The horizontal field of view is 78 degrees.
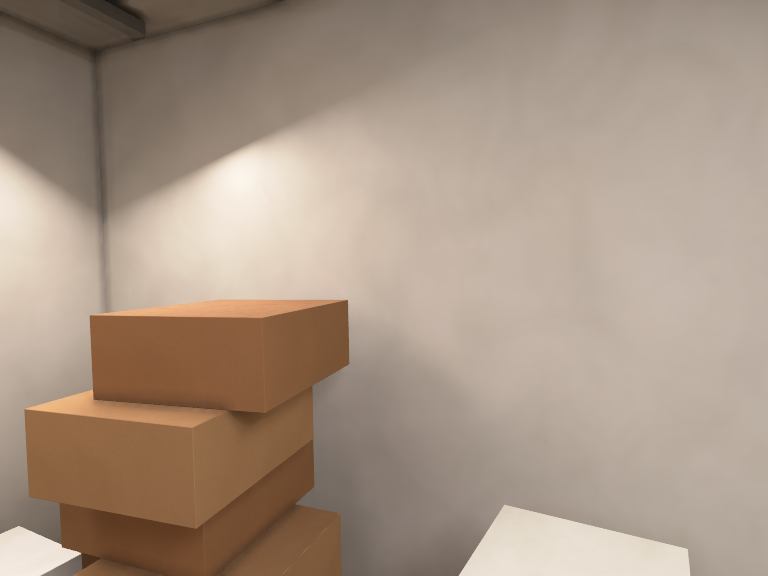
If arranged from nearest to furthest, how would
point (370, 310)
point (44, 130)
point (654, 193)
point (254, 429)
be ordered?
point (254, 429) < point (654, 193) < point (370, 310) < point (44, 130)

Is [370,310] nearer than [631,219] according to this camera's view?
No

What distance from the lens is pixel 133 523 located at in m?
1.224

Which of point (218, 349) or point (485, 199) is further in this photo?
point (485, 199)

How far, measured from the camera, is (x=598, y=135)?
1.374 meters

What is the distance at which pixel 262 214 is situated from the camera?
6.011ft

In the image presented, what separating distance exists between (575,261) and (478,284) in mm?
298

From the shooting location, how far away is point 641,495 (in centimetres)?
137.8

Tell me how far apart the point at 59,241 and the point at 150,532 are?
1370 mm

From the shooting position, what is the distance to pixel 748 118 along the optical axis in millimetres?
1238

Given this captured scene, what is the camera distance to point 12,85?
5.981ft

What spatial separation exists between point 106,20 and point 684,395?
2.296 m

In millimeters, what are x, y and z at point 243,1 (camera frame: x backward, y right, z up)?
(-1751, -520, 1061)

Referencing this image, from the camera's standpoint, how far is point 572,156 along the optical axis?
1.403 meters

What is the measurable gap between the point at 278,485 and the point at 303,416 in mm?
223

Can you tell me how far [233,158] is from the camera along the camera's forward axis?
1871mm

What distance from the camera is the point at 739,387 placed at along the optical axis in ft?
4.181

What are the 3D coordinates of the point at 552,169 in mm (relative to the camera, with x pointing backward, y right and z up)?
(-1426, 508, 357)

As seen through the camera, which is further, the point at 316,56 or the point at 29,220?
the point at 29,220

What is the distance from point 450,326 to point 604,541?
720 millimetres

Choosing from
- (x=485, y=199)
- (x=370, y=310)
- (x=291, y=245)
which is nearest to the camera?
(x=485, y=199)

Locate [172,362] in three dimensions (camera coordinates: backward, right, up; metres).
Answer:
(-1.145, -0.512, -0.180)

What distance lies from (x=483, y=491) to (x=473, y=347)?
47.7 cm
